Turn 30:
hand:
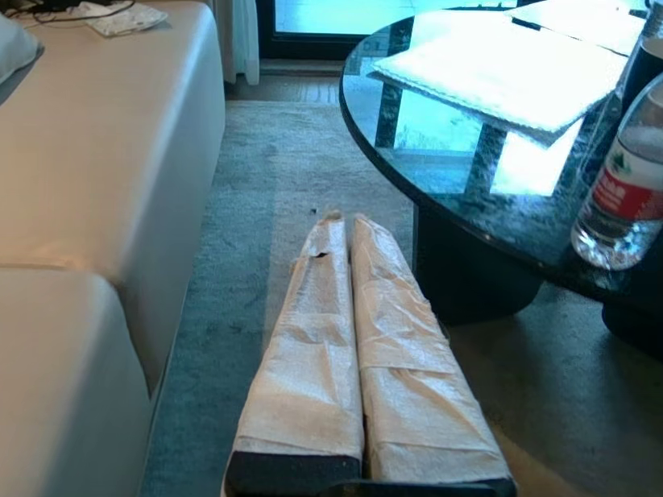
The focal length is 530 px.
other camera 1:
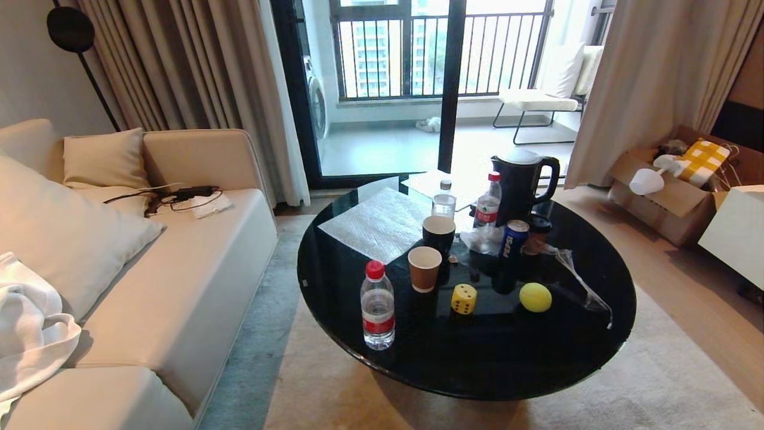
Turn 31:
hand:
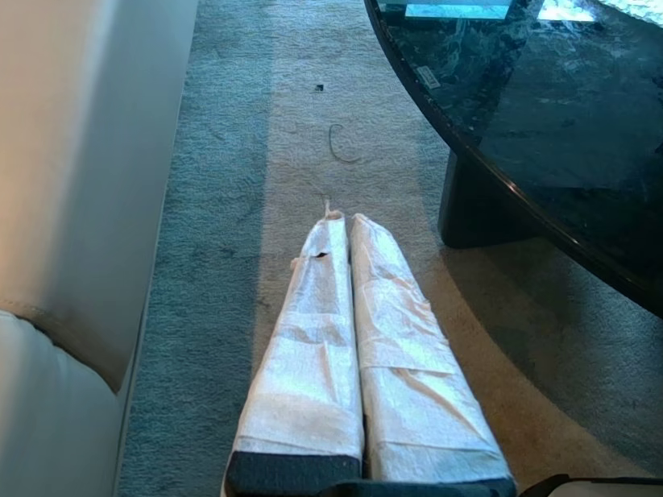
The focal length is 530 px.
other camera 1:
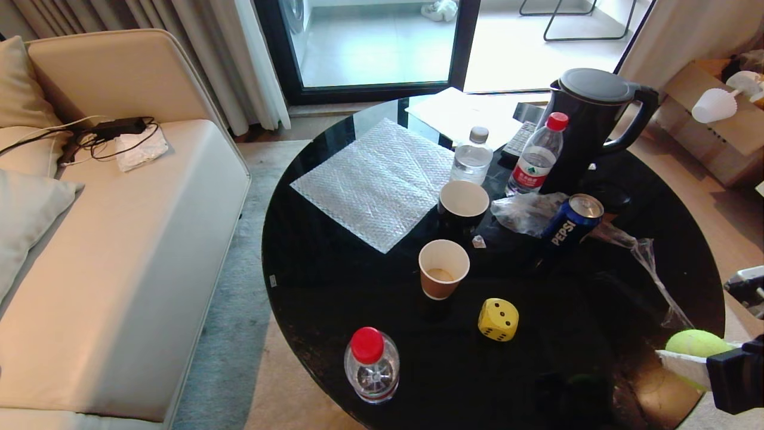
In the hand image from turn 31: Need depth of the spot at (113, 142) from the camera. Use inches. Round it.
19 in
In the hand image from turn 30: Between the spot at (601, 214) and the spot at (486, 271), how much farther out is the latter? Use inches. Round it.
17 in
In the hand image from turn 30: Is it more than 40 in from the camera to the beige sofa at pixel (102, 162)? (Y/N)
N
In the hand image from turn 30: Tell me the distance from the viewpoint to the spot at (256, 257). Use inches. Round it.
46 in
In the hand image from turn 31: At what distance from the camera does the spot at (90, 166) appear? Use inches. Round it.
17 in
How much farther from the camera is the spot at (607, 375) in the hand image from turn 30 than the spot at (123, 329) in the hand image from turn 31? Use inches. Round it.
18 in
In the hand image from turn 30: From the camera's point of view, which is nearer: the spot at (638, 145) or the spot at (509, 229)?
The spot at (638, 145)
